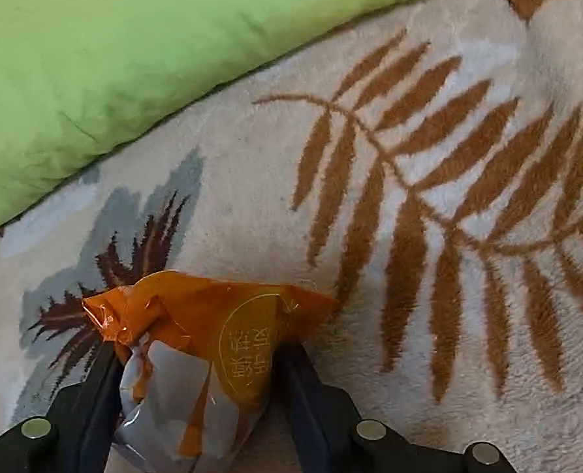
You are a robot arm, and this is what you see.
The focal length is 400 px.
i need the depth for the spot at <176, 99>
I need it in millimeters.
Maybe 200 mm.
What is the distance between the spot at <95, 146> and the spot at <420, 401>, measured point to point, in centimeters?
Roughly 21.3 cm in a straight line.
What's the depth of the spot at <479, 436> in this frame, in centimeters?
About 9.4 cm.
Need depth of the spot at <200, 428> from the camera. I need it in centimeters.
The spot at <200, 428> sits about 9.2 cm away.
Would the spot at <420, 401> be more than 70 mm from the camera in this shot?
Yes
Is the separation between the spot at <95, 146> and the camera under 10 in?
Yes
